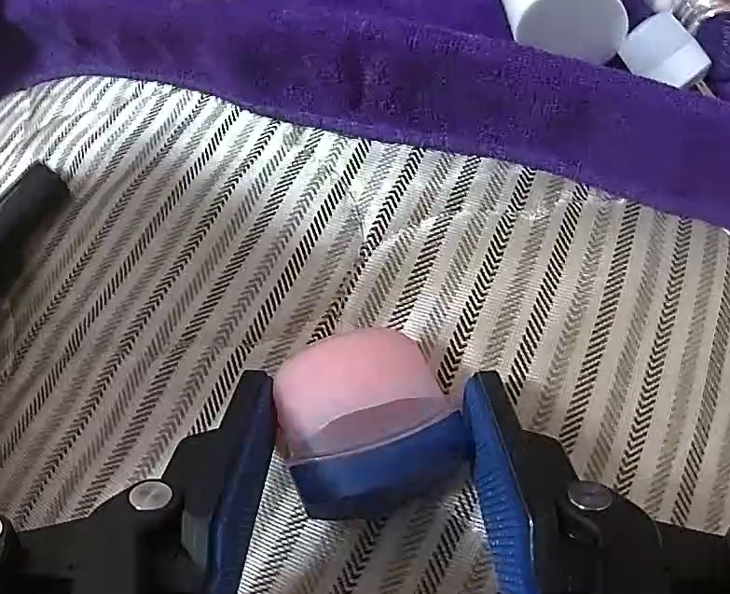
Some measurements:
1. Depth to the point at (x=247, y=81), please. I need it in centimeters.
approximately 16.4 centimeters
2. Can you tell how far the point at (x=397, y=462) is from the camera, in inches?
approximately 4.1 inches
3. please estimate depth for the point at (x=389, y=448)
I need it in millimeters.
approximately 105 millimeters
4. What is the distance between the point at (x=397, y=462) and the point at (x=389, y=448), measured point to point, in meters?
approximately 0.003 meters
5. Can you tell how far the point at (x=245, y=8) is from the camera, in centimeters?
approximately 14.6 centimeters
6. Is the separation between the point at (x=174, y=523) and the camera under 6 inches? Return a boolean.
true
